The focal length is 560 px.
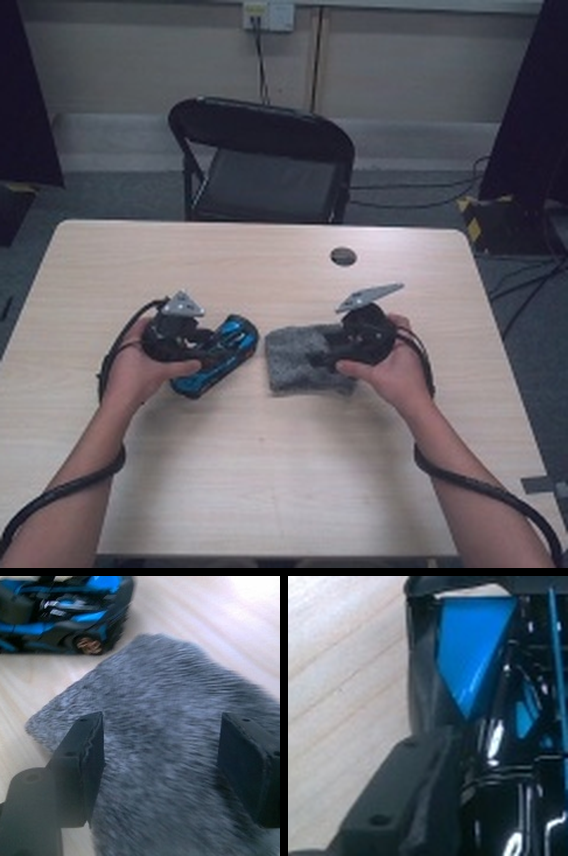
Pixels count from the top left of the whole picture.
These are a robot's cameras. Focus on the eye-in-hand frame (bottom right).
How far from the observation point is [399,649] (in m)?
0.17

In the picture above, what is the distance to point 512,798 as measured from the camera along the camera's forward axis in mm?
90

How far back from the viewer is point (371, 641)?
16.8 cm

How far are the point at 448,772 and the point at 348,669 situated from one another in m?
0.08

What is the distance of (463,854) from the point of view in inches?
3.51

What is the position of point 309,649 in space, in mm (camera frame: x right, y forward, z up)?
(-32, 168, 19)

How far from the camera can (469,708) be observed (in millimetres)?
104

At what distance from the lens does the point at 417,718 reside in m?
0.11

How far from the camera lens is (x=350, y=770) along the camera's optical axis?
14.6 cm

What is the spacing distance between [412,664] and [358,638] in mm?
54

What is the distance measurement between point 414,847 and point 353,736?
0.271 feet

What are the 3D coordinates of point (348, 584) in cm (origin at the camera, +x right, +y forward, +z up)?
(-2.3, 18.1, 4.0)

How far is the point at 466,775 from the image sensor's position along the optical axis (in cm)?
9.6

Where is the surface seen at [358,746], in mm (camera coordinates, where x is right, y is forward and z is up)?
(-17, 150, -8)

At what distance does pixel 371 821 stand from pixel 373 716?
82 millimetres

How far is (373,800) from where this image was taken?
0.08 meters
